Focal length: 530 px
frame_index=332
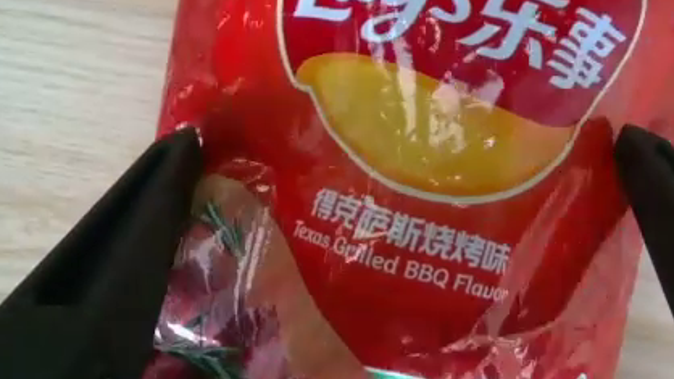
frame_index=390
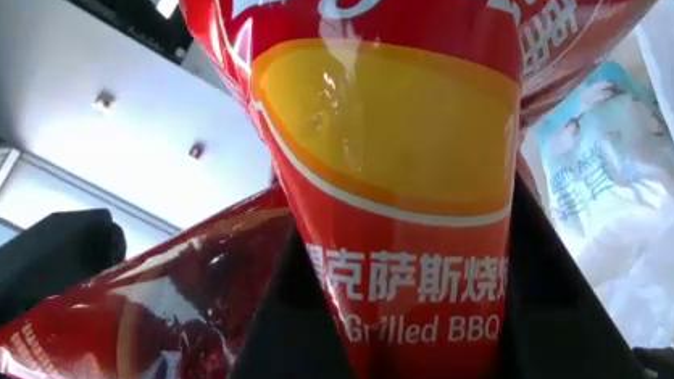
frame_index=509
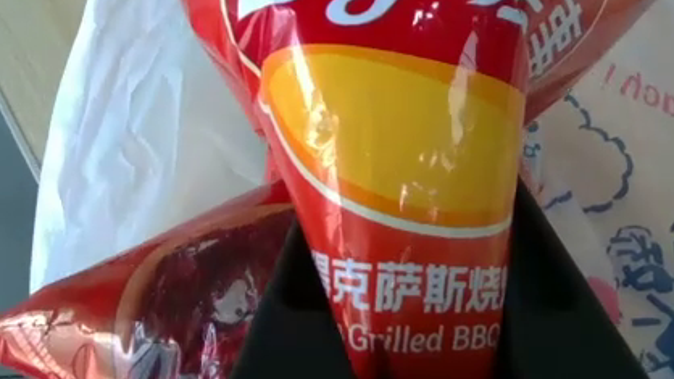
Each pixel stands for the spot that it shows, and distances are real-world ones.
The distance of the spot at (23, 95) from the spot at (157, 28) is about 17.6cm.
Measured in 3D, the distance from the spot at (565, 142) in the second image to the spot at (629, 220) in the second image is 11.6cm.
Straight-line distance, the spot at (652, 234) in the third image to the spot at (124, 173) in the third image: 23.5cm.
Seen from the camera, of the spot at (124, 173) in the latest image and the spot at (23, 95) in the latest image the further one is the spot at (23, 95) in the latest image.
